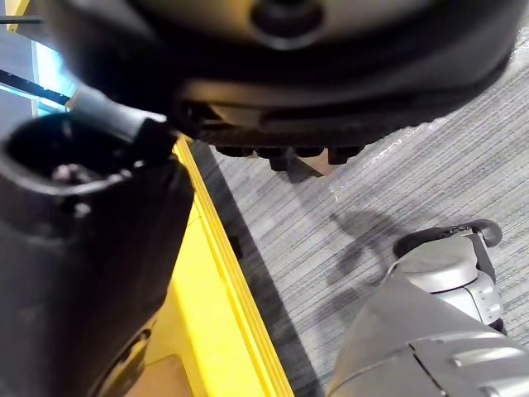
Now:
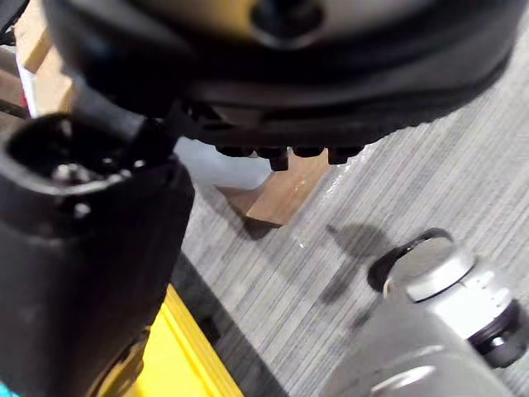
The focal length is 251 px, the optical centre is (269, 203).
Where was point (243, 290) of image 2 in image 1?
[271, 224]
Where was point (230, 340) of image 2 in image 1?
[250, 262]
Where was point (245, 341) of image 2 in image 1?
[264, 267]
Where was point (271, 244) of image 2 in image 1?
[307, 190]
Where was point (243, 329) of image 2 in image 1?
[264, 257]
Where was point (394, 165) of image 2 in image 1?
[467, 141]
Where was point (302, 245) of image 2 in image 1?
[338, 199]
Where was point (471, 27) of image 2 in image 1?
on the gripper
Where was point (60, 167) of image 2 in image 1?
on the gripper
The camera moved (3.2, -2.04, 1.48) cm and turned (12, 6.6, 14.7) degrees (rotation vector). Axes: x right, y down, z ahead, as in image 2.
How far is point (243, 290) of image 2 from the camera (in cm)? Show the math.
Match in image 1: (271, 224)
Lens distortion: small
With the camera's turn undone = (271, 224) rotated by (-12, -6.6, -14.7) degrees = (254, 281)
Parallax in x = 254 - 243 = 11 px
Pixels from centre = 254 - 269 = -15 px
Depth = (focal length · move right - pixels from centre · move ahead) / parallax = (251 · 3.2 - (-15) · 1.48) / 11 = (803.2 - (-22.2)) / 11 = 825.4 / 11 = 75.0 cm
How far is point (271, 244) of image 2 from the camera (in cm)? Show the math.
Match in image 1: (307, 190)
Lens distortion: small
With the camera's turn undone = (307, 190) rotated by (-12, -6.6, -14.7) degrees = (280, 237)
Parallax in x = 280 - 271 = 9 px, too small to triangulate
Depth by eye ≈ 72.7 cm
